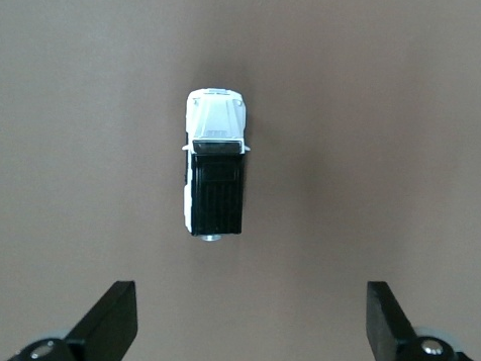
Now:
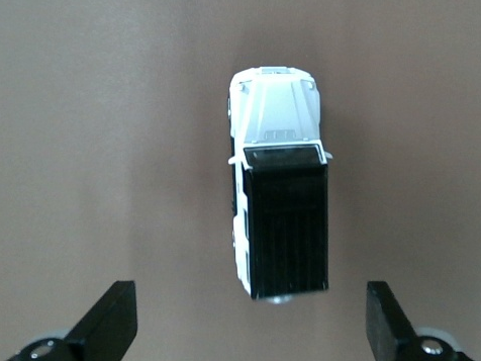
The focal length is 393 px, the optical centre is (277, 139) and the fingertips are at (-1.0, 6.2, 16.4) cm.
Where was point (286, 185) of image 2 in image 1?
[218, 165]
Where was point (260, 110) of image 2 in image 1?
[205, 117]
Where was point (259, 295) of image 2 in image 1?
[196, 233]
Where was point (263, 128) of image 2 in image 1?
[206, 129]
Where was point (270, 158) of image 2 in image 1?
[209, 147]
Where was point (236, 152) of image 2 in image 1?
[189, 142]
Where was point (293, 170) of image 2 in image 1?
[223, 156]
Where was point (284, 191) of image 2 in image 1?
[216, 169]
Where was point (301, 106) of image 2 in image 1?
[232, 116]
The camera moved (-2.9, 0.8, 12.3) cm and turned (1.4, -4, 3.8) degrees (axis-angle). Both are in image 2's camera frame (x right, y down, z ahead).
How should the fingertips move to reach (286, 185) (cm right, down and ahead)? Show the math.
Match in image 1: (218, 165)
Lens distortion: small
Corrected for the turn = (218, 165) rotated by (-1.4, 4, -3.8) degrees = (248, 177)
Shift in x = 248 − 286 = -38 px
Pixels from centre = 248 − 277 = -29 px
Depth = (focal length × move right − pixels from centre × move ahead) / shift = (393 × (-2.9) − (-29) × 12.3) / (-38) = (-1139.7 − (-356.7)) / (-38) = -783 / (-38) = 20.6 cm
Right of the camera = (x − centre x) × depth / focal length = (286 − 277) × 20.6 / 393 = 0.5 cm
Down from the camera = (y − centre y) × depth / focal length = (185 − 139) × 20.6 / 393 = 2.4 cm
Offset = (right, down, depth) − fingertips = (0.5, 2.4, 20.6) − (-1.0, 6.2, 16.4) = (1.5, -3.8, 4.2) cm
Between the fingers? no
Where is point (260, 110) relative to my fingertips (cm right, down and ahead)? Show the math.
Match in image 1: (205, 117)
Lens distortion: small
Corrected for the turn = (205, 117) rotated by (-1.4, 4, -3.8) degrees = (232, 131)
Shift in x = 232 − 260 = -28 px
Pixels from centre = 232 − 277 = -45 px
Depth = (focal length × move right − pixels from centre × move ahead) / shift = (393 × (-2.9) − (-45) × 12.3) / (-28) = (-1139.7 − (-553.5)) / (-28) = -586.2 / (-28) = 20.9 cm
Right of the camera = (x − centre x) × depth / focal length = (260 − 277) × 20.9 / 393 = -0.9 cm
Down from the camera = (y − centre y) × depth / focal length = (110 − 139) × 20.9 / 393 = -1.5 cm
Offset = (right, down, depth) − fingertips = (-0.9, -1.5, 20.9) − (-1.0, 6.2, 16.4) = (0.1, -7.7, 4.5) cm
Between the fingers? no
